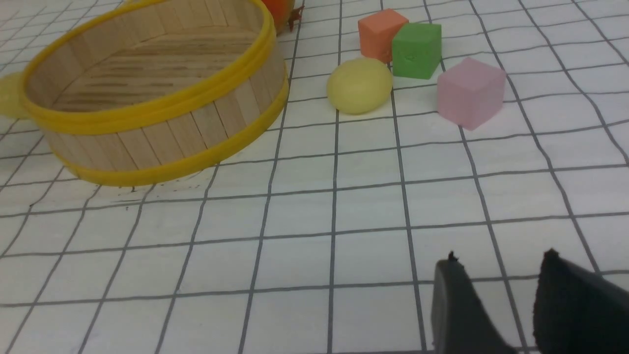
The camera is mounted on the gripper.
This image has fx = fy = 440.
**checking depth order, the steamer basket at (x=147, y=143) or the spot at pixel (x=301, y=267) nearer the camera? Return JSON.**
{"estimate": "spot at pixel (x=301, y=267)"}

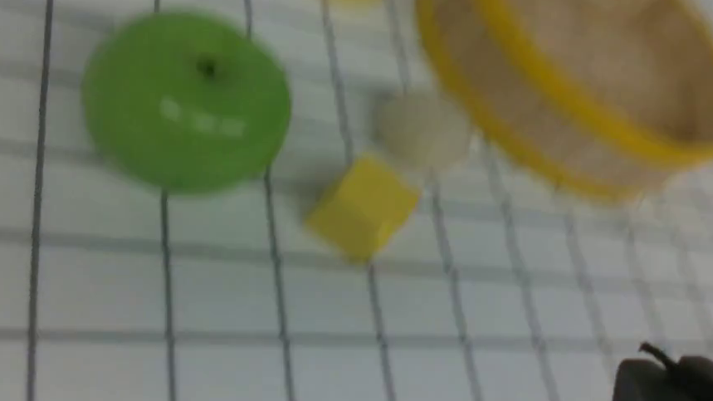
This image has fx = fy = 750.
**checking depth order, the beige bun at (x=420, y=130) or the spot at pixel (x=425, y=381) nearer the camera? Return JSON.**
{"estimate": "spot at pixel (x=425, y=381)"}

